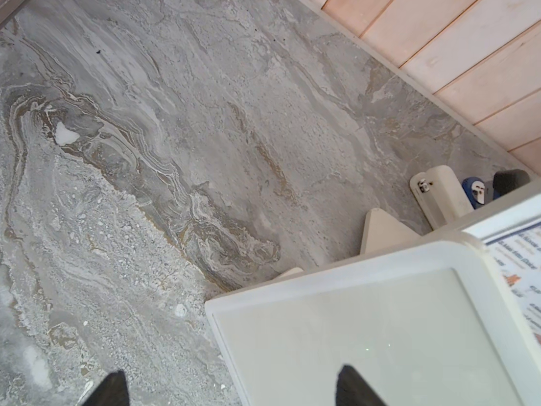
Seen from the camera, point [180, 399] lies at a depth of 10.5 in.
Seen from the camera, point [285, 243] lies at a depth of 13.2 in.
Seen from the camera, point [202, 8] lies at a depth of 14.2 in.
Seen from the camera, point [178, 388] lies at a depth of 10.5 in.
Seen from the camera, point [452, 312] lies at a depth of 5.5 in.
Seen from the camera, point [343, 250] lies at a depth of 14.2 in.
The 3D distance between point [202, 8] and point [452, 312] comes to 14.3 in.
